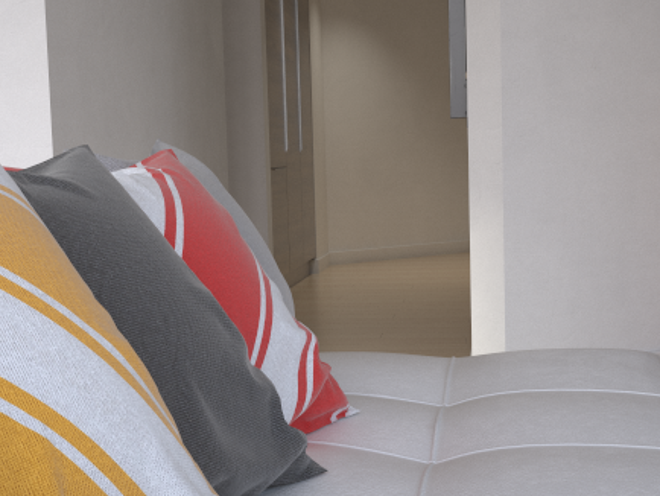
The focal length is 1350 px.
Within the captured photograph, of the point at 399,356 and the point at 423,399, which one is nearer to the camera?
the point at 423,399

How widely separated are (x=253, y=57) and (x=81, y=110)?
3324 millimetres

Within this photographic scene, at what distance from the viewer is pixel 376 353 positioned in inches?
101

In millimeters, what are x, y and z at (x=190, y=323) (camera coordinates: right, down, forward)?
(-145, 78, 1397)

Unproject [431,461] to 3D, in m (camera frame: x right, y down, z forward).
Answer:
(0.13, 0.29, 1.82)

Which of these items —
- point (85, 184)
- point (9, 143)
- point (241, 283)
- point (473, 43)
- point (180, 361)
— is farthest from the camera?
point (473, 43)

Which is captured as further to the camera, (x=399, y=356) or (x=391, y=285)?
(x=391, y=285)

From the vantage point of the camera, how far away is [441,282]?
8478mm

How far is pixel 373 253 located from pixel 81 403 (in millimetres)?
9289

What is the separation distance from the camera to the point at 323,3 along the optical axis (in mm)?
9923

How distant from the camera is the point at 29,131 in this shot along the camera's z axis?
384 cm

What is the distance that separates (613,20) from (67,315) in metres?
3.77

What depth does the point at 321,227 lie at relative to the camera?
9671 millimetres

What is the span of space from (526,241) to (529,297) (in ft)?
0.59

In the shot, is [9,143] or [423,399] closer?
[423,399]

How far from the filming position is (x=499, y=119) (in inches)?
169

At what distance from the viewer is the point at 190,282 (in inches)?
57.5

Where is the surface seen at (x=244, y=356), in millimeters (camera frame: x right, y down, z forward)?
(-94, 119, 1473)

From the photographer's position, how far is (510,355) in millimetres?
2506

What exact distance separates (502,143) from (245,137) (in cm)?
329

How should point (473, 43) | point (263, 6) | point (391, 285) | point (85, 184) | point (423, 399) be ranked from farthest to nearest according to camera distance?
point (391, 285) > point (263, 6) > point (473, 43) > point (423, 399) > point (85, 184)

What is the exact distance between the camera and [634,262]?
15.4 ft

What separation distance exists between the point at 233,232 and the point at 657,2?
320 centimetres
